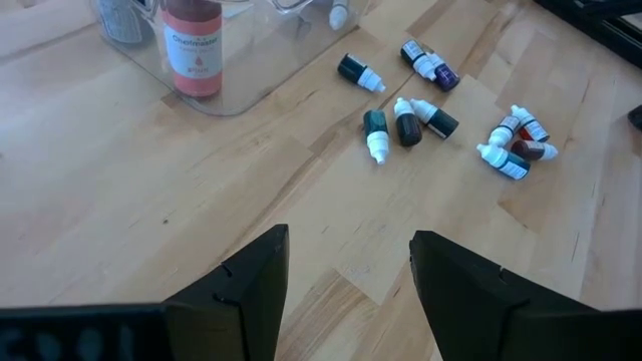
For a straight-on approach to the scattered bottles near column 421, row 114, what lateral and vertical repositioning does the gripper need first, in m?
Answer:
right 0.08 m; up 0.01 m
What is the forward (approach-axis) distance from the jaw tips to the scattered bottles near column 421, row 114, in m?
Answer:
0.20 m
